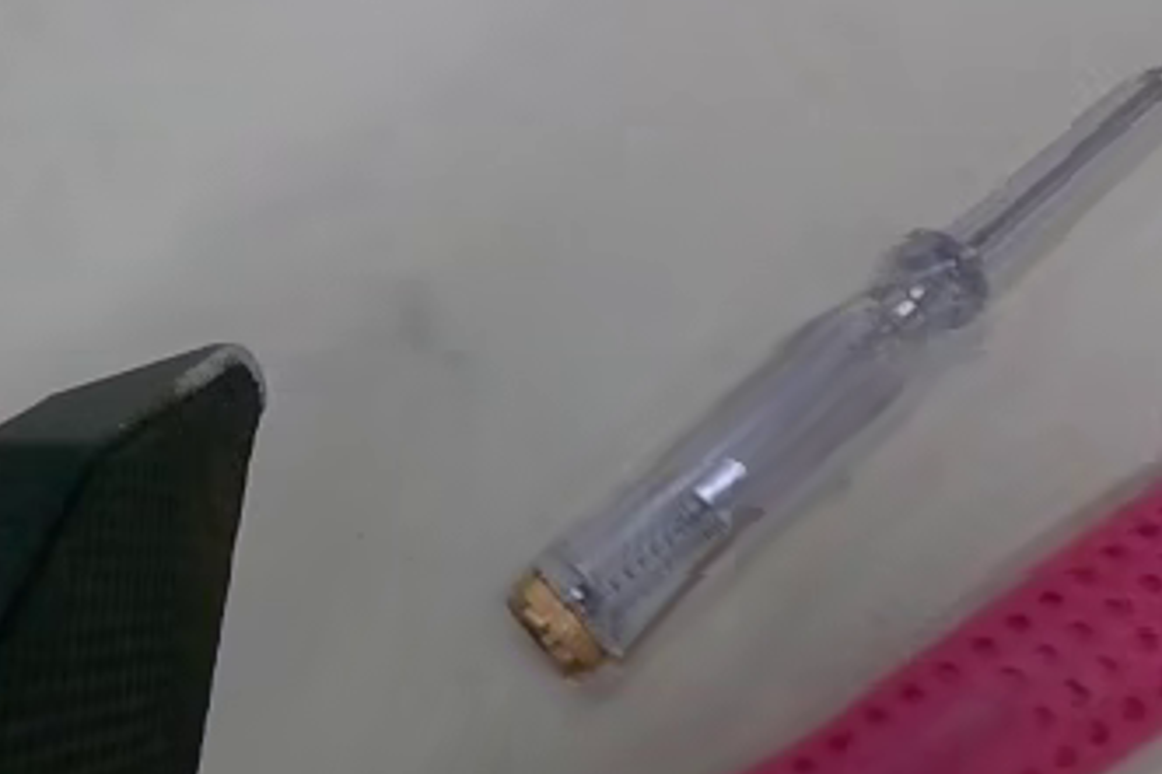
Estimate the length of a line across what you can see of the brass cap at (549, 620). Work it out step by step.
Real span ≈ 1.3 cm
Endpoints: (515, 582), (594, 671)
Span in the image = √((594 - 515)² + (671 - 582)²) = 119 px
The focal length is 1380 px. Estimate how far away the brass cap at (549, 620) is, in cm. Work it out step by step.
Depth = focal length × real span / span in the image = 1380 × 1.3 / 119 = 15.1 cm
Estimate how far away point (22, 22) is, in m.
0.172
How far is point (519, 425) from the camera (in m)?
0.161
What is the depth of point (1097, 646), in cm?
14.7
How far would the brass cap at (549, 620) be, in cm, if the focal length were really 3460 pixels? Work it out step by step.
Depth = focal length × real span / span in the image = 3460 × 1.3 / 119 = 37.8 cm
